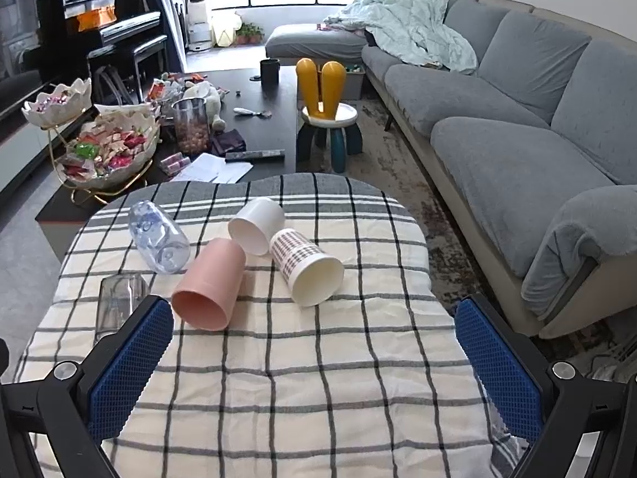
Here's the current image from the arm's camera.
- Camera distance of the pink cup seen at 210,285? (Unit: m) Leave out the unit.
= 0.356
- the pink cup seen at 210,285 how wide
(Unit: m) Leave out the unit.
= 0.066
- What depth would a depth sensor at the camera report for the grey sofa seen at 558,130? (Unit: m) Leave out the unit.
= 1.136
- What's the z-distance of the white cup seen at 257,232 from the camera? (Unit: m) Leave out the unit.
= 0.452
